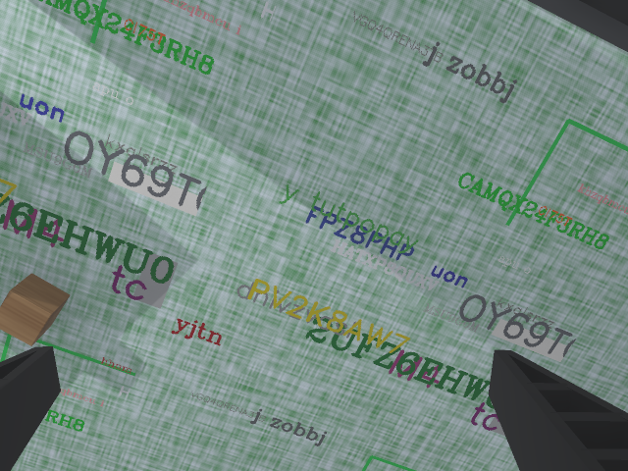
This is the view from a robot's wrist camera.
which one closer to camera, pixel [357, 252] or pixel [188, 12]?
pixel [188, 12]
What's the z-distance of the cube located at [30, 308] from the camera? Use cm.
36.1 centimeters
If you measured straight from pixel [357, 252] to the cube located at [30, 308] with a ruler, what would you get? Use cm.
23.5 centimeters
How far off is pixel [179, 139] from pixel [361, 145]? Use cm.
12.6 centimeters
What distance separates pixel [179, 139] from the camera? Use cm.
35.7 centimeters
Which has the larger depth value, pixel [361, 145] or pixel [460, 392]?
pixel [460, 392]
I want to know how far pixel [246, 175] is from the camera. Use cm.
36.6 centimeters
